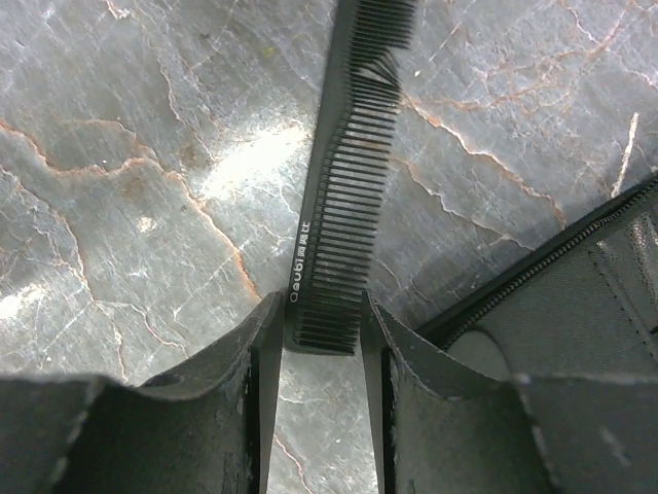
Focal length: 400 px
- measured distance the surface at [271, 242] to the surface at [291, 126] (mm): 43
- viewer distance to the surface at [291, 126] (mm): 145
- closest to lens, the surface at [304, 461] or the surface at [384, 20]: surface at [384, 20]
